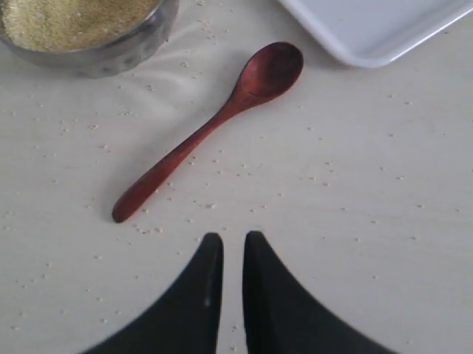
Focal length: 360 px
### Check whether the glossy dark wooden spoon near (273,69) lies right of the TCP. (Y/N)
Y.

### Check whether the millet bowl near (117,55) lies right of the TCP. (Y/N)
N.

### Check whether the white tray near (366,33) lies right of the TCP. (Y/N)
Y.

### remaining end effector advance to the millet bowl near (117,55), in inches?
Around 5.9 inches to go.

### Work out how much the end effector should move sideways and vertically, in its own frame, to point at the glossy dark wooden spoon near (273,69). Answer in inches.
Shift 1.3 inches right and 1.6 inches up.

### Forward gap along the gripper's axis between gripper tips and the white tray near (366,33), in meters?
Around 0.212 meters forward.

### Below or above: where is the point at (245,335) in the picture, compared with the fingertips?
The point at (245,335) appears below the fingertips in the picture.

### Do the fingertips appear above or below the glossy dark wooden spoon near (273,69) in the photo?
In the photo, the fingertips are below the glossy dark wooden spoon near (273,69).

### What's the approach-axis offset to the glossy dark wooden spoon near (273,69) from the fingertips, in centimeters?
Roughly 18.3 centimeters.

